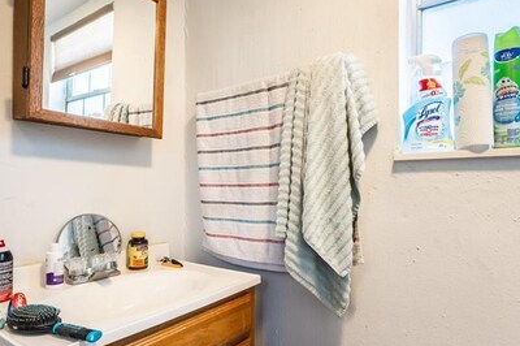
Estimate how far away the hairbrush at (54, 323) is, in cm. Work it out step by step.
Opposite edges: (5, 319), (102, 332)
Real span parallel to the image plane ≈ 18.4 cm
Apparent span = √((102 − 5)² + (332 − 319)²) = 98 px
Focal length ≈ 330 px
Depth = focal length × real span / apparent span = 330 × 18.4 / 98 = 62.0 cm
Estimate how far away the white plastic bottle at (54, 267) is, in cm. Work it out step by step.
Opposite edges: (54, 242), (54, 286)
Real span parallel to the image plane ≈ 12.0 cm
Apparent span = 286 − 242 = 44 px
Depth = focal length × real span / apparent span = 330 × 12.0 / 44 = 90.0 cm
